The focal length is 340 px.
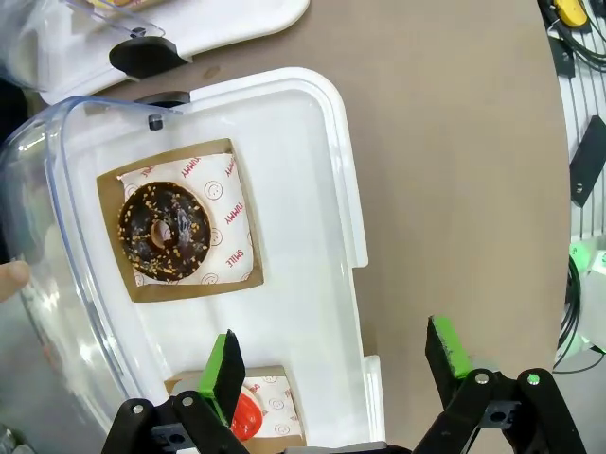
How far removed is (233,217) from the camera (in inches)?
12.21

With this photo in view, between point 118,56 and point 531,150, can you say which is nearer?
point 118,56

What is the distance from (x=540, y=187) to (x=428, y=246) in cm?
14.1

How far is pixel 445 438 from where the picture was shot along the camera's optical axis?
0.219 ft

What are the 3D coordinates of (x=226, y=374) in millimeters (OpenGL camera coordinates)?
(-28, -53, -119)

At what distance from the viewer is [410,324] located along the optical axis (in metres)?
0.336

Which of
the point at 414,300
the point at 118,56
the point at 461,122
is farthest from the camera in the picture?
the point at 414,300

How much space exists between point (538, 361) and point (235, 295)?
0.384m

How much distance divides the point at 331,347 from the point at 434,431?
0.278 metres

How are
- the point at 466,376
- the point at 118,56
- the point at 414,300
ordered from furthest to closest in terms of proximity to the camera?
the point at 414,300
the point at 118,56
the point at 466,376

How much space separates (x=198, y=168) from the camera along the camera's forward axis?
28.4 cm

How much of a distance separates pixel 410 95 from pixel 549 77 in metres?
0.168

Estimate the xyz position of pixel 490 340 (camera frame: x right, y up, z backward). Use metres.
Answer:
(0.216, -0.125, -0.338)

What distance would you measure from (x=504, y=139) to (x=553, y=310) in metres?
0.217

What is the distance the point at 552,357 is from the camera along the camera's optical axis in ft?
1.124

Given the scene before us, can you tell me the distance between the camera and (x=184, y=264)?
298 millimetres

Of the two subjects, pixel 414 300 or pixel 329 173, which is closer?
pixel 329 173

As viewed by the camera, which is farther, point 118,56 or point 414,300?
point 414,300

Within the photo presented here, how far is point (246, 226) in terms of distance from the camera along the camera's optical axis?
31.3cm

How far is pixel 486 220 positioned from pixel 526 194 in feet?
0.184

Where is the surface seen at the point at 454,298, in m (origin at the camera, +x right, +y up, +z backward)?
(0.158, -0.069, -0.328)

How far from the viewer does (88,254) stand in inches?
13.00

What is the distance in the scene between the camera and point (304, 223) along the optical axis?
0.311m
